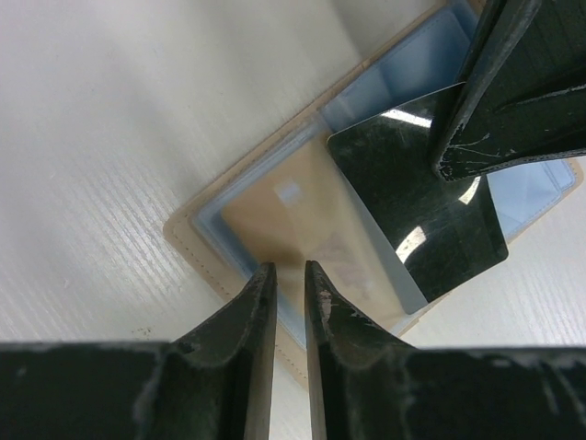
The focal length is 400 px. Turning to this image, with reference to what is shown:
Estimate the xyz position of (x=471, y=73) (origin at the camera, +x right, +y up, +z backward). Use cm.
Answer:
(5.5, 4.5, -12.2)

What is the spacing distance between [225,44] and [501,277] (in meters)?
0.157

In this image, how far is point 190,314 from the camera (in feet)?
0.527

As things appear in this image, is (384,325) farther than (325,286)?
Yes

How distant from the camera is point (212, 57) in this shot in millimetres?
148

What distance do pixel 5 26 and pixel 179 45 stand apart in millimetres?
57

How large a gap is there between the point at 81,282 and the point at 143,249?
2.6 cm

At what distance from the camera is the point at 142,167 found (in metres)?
0.149

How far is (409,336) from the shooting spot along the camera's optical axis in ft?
0.590

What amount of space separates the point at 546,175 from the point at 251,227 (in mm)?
132

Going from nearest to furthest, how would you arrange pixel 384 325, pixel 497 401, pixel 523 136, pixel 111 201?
pixel 497 401 → pixel 523 136 → pixel 111 201 → pixel 384 325

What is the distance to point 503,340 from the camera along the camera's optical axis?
0.190 meters

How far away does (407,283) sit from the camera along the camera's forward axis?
0.551 feet

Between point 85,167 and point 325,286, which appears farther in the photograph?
point 85,167

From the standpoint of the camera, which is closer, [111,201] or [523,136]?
[523,136]

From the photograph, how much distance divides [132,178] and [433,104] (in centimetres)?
11.5

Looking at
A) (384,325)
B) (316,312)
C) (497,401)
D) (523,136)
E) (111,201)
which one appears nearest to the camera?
(497,401)

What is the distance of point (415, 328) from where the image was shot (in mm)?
180

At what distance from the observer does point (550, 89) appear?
11.2cm

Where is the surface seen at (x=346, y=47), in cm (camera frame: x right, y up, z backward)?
(2.1, 6.8, -15.6)

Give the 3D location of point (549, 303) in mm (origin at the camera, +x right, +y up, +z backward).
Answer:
(125, -41, -191)

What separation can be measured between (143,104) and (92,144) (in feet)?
0.078

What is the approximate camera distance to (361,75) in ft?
0.488
